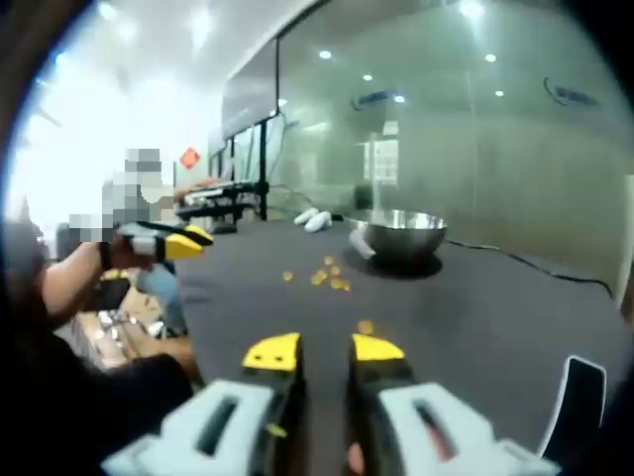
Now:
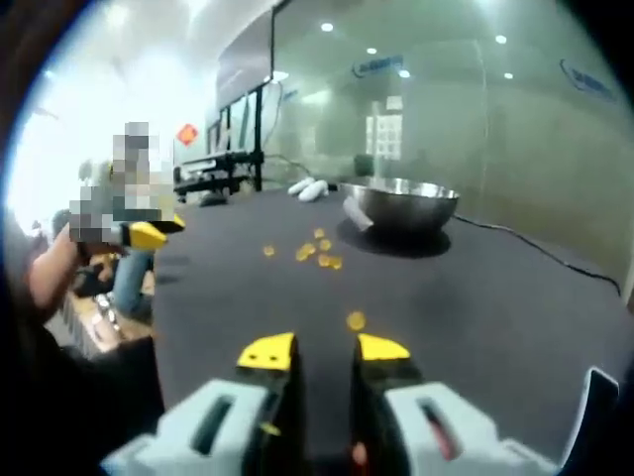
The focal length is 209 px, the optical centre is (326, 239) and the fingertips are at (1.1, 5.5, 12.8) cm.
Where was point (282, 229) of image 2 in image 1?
[295, 257]
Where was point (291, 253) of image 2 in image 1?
[307, 278]
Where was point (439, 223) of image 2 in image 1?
[431, 250]
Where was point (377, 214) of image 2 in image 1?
[379, 245]
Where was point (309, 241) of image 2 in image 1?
[321, 268]
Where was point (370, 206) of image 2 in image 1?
[372, 238]
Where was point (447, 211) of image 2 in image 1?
[437, 240]
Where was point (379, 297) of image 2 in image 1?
[384, 313]
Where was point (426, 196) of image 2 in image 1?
[419, 228]
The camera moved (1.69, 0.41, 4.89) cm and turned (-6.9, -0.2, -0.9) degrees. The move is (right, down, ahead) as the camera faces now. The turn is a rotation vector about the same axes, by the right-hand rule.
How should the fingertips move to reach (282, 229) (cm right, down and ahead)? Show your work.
Same point in image 1: (295, 257)
Lens distortion: small
Without the rotation = (295, 257) rotated by (6.9, 0.2, 0.9) degrees = (296, 231)
Disparity in x = 296 - 282 = 14 px
Pixels from centre = 296 - 326 = -30 px
Depth = (focal length * move right - pixels from centre * move ahead) / disparity = (209 * 1.69 - (-30) * 4.89) / 14 = (353.21 - (-146.7)) / 14 = 499.91 / 14 = 35.7 cm
Right of the camera = (x - centre x) * depth / focal length = (282 - 326) * 35.7 / 209 = -7.5 cm
Down from the camera = (y - centre y) * depth / focal length = (229 - 239) * 35.7 / 209 = -1.7 cm
Offset = (right, down, depth) - fingertips = (-7.5, -1.7, 35.7) - (1.1, 5.5, 12.8) = (-8.6, -7.2, 22.9) cm
Between the fingers? no
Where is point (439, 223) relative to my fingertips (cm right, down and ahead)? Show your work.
Same point in image 1: (431, 250)
Lens distortion: too large to triangulate
Estimated depth ≈ 25.1 cm
Right of the camera ≈ 15.2 cm
Down from the camera ≈ -2.2 cm
Offset = (right, down, depth) - fingertips = (15.2, -2.2, 25.1) - (1.1, 5.5, 12.8) = (14.1, -7.7, 12.3) cm
Between the fingers? no
